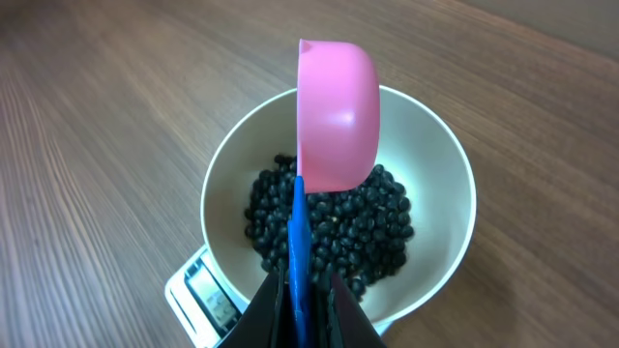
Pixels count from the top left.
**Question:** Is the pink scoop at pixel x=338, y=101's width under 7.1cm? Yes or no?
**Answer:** Yes.

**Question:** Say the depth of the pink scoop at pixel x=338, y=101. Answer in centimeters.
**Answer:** 13.0

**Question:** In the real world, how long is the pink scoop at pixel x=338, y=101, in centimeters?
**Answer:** 6.9

